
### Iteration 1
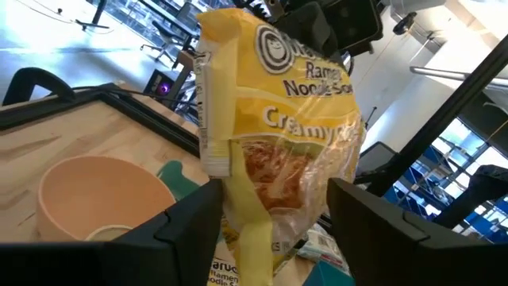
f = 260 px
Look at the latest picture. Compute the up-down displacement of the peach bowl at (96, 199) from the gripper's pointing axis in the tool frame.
13cm down.
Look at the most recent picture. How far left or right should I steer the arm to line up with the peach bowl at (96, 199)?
22cm to the left.

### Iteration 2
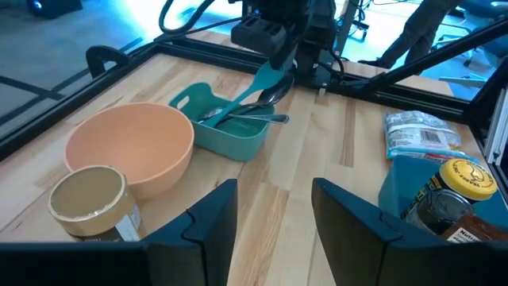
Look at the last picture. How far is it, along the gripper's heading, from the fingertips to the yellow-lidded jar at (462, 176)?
14cm.
